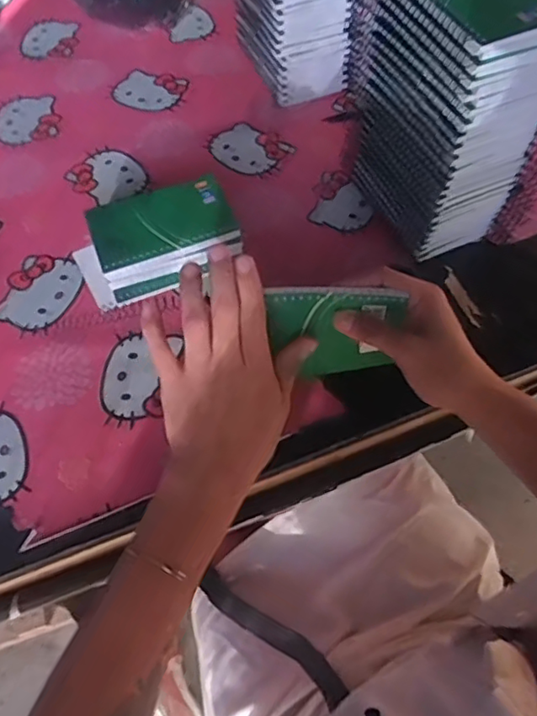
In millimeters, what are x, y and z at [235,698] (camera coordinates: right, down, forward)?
(-29, 301, 558)

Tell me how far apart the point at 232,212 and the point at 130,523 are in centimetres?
29.4

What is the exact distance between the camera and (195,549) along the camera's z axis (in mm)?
398

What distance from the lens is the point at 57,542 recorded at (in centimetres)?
45.9

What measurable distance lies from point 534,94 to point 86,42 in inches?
23.22

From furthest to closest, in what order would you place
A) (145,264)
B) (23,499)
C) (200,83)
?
(200,83), (145,264), (23,499)

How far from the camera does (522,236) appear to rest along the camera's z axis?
2.023ft

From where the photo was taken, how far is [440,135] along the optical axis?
438mm

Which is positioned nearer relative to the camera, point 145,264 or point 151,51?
point 145,264

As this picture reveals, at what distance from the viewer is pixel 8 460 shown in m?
0.487

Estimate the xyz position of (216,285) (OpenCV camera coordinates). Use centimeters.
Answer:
(-3.6, -5.1, 40.6)

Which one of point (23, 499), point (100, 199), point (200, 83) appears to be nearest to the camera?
point (23, 499)

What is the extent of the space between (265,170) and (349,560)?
41.3 centimetres

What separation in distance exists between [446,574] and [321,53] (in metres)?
0.560

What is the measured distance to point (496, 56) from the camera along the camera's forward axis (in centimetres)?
37.7

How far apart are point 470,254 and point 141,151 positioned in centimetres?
38.0

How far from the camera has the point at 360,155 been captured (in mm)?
583

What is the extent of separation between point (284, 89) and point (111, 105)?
21.0 cm

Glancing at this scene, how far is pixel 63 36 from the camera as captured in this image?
74.9 cm

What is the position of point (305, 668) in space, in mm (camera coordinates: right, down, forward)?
(33, 268, 540)

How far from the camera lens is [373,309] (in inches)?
17.58

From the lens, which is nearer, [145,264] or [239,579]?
[145,264]

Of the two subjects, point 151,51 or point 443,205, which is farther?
point 151,51
